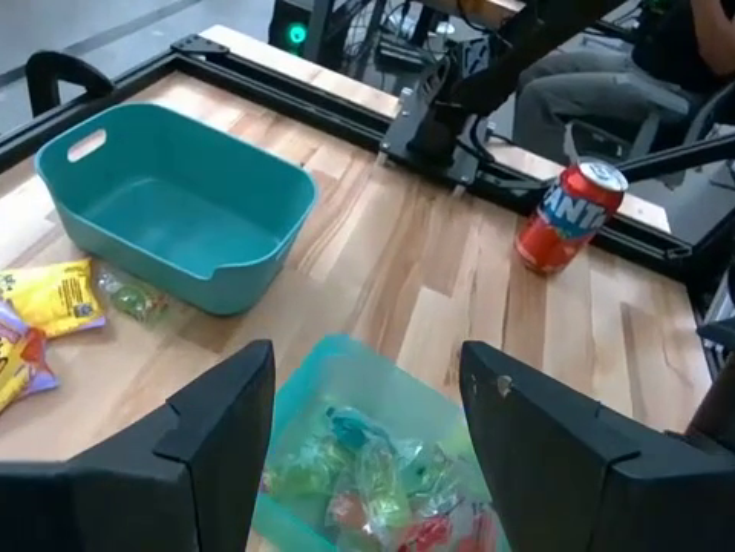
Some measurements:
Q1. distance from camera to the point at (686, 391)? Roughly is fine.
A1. The point at (686, 391) sits about 52 cm away.

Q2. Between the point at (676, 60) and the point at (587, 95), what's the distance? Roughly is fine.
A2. About 29 cm apart.

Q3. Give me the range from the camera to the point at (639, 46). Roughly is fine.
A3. That's 182 cm.

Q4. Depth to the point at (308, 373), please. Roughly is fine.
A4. The camera is 35 cm from the point at (308, 373).

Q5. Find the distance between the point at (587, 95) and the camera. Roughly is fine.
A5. Roughly 196 cm.

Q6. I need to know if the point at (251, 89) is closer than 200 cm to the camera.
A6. yes

